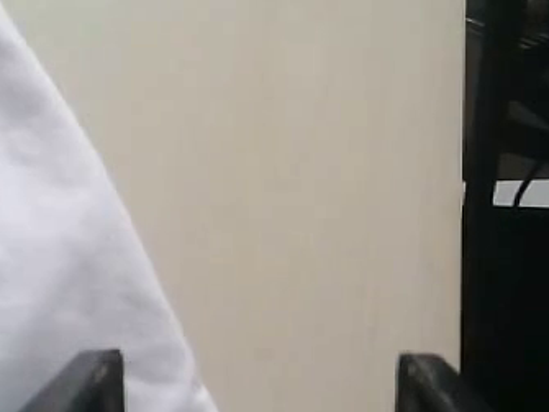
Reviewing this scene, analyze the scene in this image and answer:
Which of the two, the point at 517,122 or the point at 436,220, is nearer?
the point at 436,220

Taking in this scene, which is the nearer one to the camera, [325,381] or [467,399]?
[467,399]

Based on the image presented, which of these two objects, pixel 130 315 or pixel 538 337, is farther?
pixel 538 337

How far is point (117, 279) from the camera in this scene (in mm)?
204

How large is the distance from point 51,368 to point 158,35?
9.5 cm

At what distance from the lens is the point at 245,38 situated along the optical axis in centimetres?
23.8

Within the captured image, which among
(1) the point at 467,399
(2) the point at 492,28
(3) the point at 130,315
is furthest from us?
(2) the point at 492,28

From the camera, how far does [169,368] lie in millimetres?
206

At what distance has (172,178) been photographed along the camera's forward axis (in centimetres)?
21.8

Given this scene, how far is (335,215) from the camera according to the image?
0.782ft

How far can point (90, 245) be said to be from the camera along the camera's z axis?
20.2 cm

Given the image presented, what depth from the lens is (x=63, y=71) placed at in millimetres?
211

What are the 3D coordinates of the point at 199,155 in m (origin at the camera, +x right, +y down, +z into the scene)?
(-0.021, -0.014, 0.223)

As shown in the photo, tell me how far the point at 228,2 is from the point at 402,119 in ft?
0.218

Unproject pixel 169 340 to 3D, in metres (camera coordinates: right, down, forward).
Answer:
(-0.027, 0.035, 0.207)

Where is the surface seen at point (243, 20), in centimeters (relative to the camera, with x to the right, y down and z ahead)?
(-0.9, -5.5, 23.9)

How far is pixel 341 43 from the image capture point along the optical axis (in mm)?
254

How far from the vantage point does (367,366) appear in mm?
232

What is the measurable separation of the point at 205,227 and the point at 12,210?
51 millimetres

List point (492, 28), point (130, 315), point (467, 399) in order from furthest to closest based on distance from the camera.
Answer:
point (492, 28), point (130, 315), point (467, 399)

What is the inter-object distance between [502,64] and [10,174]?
0.854 ft

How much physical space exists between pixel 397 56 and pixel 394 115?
0.021 meters

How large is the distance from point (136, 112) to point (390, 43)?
0.092m
